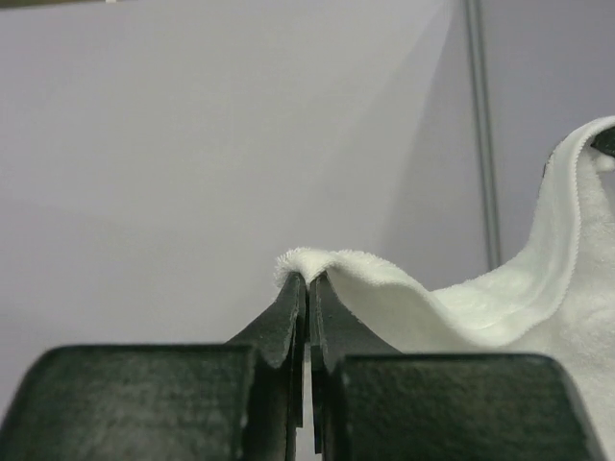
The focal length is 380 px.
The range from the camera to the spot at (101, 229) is 53 centimetres.
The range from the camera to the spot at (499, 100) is 81 centimetres.
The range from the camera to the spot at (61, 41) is 46 centimetres.
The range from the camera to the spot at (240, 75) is 58 centimetres.
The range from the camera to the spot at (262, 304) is 68 centimetres.
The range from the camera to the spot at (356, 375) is 3 centimetres.
